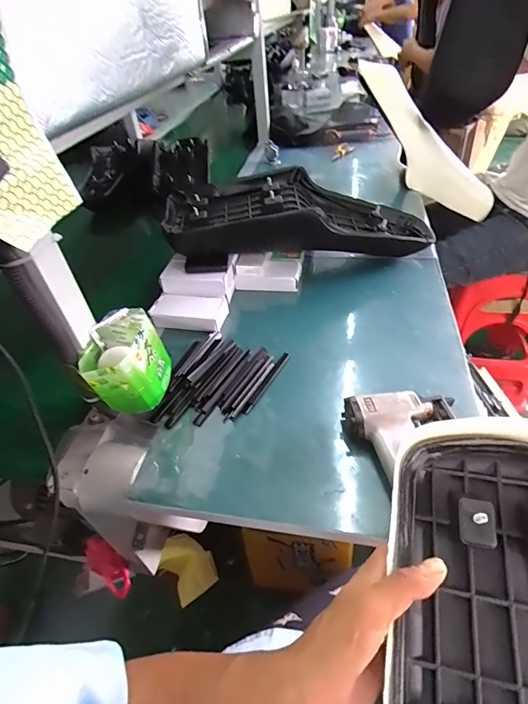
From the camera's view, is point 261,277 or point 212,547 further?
point 212,547

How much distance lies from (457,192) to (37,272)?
3.626ft

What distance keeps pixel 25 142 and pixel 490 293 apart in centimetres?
119.7

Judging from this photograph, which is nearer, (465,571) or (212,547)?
(465,571)

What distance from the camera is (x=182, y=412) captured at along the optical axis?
0.542 m

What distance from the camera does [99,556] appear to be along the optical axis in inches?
27.76

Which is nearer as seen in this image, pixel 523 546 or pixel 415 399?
pixel 523 546

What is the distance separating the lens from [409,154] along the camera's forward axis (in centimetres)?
103.5

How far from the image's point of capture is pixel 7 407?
0.886 m

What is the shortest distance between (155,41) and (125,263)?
0.799m

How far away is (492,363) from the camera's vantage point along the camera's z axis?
1.313 metres

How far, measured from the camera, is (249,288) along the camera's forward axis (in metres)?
0.763

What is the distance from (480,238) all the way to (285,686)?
1.158 m

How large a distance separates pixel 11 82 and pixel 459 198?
1097 millimetres

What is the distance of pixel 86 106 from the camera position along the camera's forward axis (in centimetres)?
47.5

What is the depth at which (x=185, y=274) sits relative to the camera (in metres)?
0.717

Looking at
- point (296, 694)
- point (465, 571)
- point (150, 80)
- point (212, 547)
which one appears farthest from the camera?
point (212, 547)

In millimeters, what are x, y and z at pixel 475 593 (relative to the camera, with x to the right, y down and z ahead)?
(151, 172, 271)

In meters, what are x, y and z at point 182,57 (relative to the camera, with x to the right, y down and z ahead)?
(-0.164, -0.589, 0.761)

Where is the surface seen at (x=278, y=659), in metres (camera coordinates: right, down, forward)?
(0.010, 0.206, 0.255)

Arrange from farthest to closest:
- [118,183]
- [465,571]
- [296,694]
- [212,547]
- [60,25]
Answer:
[118,183] → [212,547] → [60,25] → [465,571] → [296,694]

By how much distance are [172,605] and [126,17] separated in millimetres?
1280

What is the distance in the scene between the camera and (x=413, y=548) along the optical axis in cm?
28.9
